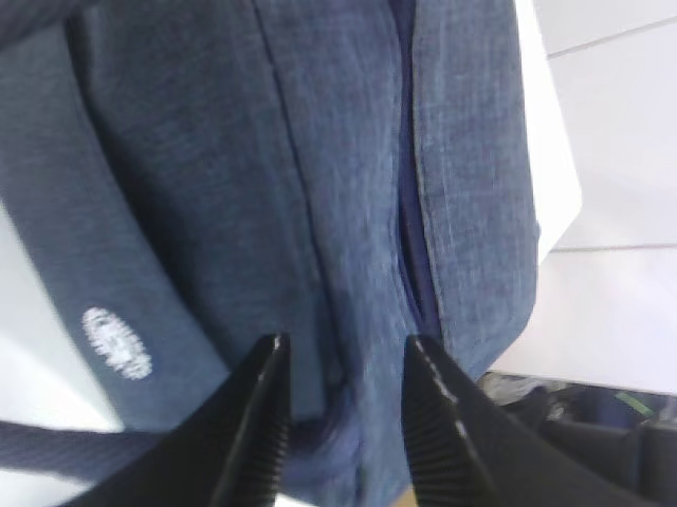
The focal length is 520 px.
| the surface at <538, 450> depth value | 7cm |
| the surface at <609, 150> depth estimate | 55cm |
| the surface at <614, 66> observed depth | 51cm |
| lens-to-surface at <469, 487> distance | 7cm |
| distance from camera to the surface at <584, 125> | 54cm |
| distance camera to the surface at <624, 199> | 56cm |
